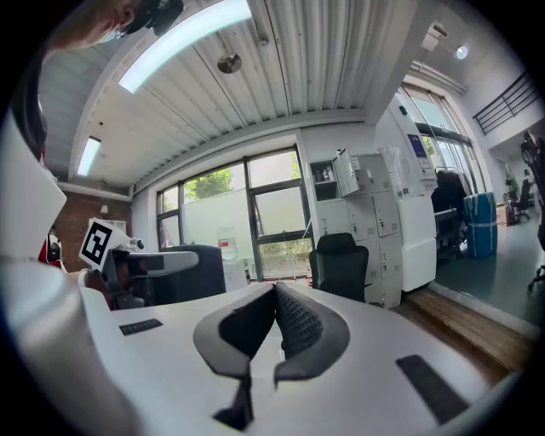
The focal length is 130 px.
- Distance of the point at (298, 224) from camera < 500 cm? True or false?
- true
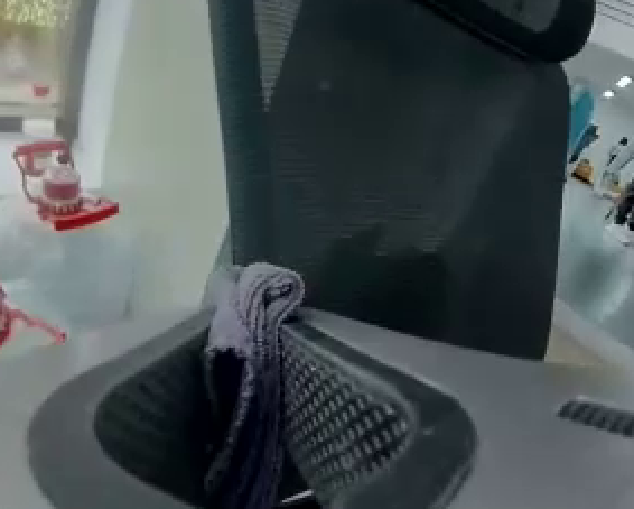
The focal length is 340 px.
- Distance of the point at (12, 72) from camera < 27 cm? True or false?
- false
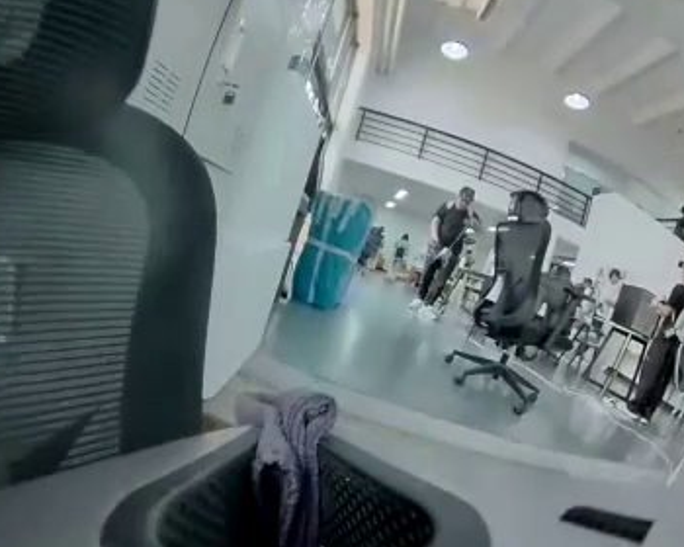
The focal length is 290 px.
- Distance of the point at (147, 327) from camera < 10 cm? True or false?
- false
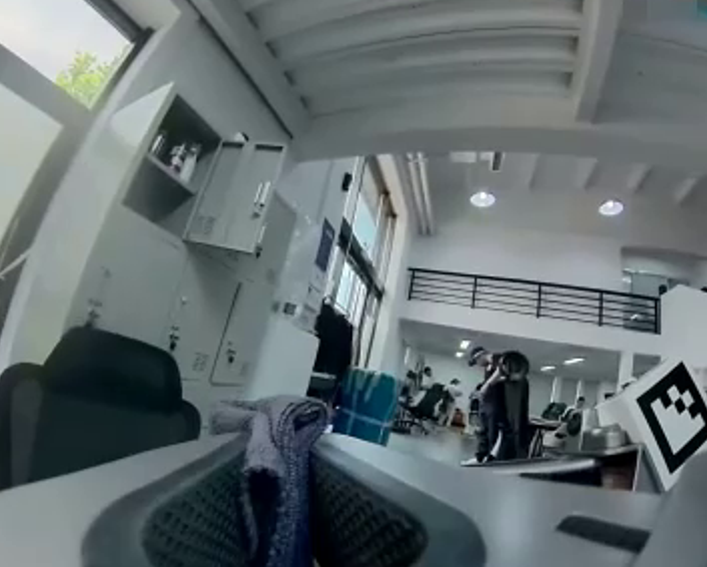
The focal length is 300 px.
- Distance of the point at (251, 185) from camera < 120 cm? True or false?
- true
